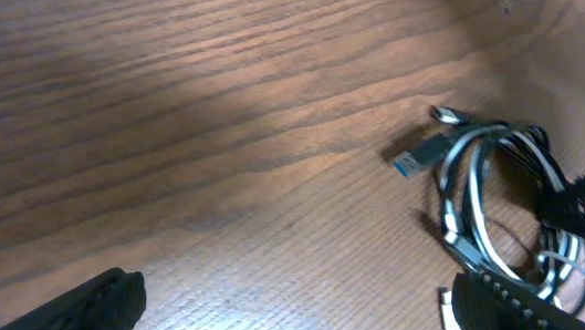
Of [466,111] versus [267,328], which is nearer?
[267,328]

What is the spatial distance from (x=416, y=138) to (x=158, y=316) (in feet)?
0.592

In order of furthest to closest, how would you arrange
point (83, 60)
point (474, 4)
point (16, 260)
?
point (474, 4), point (83, 60), point (16, 260)

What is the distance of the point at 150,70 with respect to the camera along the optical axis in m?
0.179

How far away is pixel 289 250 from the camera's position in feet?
0.618

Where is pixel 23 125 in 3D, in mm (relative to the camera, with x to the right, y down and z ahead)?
(-115, -17, 155)

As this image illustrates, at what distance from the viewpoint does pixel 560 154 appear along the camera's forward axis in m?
0.291

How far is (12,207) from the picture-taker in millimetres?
148

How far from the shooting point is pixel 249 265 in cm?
17.9

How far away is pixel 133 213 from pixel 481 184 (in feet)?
0.678

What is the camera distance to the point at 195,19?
0.633ft

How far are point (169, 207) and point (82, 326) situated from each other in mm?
103

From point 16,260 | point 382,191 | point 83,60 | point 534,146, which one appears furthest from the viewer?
point 534,146

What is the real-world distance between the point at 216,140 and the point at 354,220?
0.090 m

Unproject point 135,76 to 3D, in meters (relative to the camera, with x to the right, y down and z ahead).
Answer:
(-0.076, -0.043, 0.176)

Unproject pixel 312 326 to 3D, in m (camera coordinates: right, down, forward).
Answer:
(0.010, 0.083, 0.185)

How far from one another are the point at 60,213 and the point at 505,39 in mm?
334

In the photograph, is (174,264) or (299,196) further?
(299,196)

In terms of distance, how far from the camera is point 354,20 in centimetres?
23.5

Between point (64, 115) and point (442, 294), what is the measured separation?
0.747ft

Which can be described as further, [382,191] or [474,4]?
[474,4]

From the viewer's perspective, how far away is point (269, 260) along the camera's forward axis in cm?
18.4

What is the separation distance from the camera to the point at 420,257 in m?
0.219
